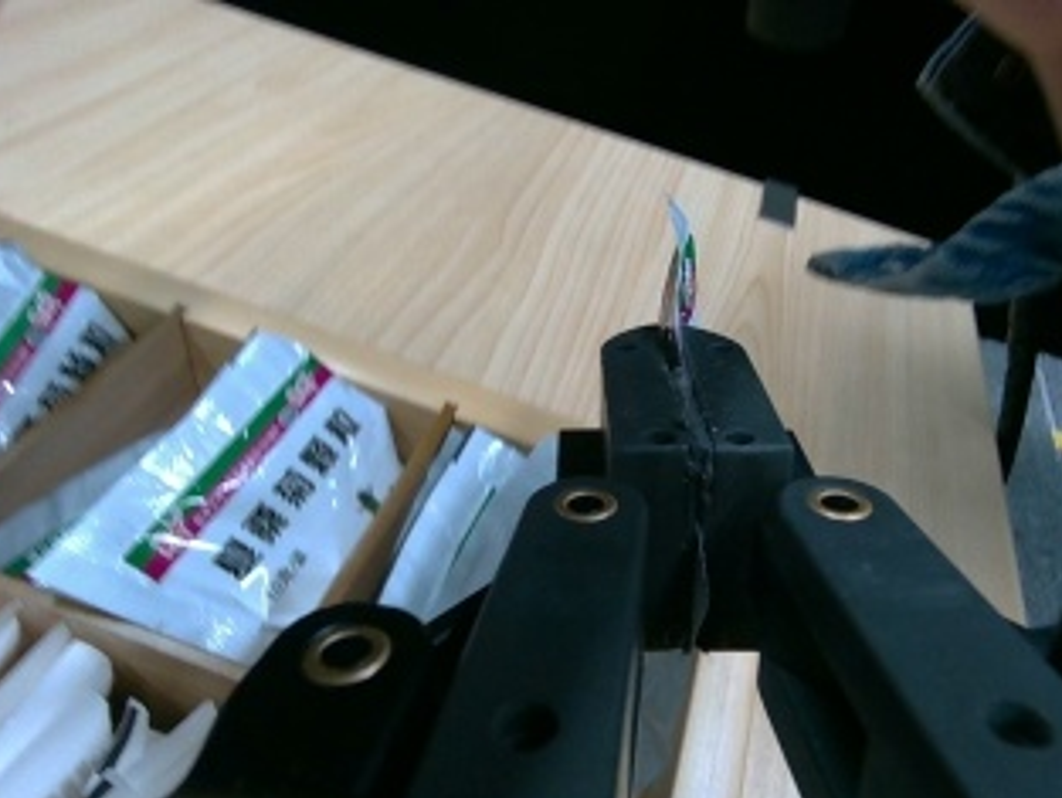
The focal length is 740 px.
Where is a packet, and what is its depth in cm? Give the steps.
Pixel: (208, 551)
Endpoints: (137, 623), (360, 391)
Size in the image = sqrt((360 - 137)^2 + (623 - 391)^2) = 322 px
Physical size: about 6.4 cm
Distance from the camera = focal length * physical size / size in the image = 740 * 6.4 / 322 = 14.7 cm
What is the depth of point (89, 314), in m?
0.17
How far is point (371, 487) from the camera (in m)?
0.16
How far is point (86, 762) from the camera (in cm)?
11.0
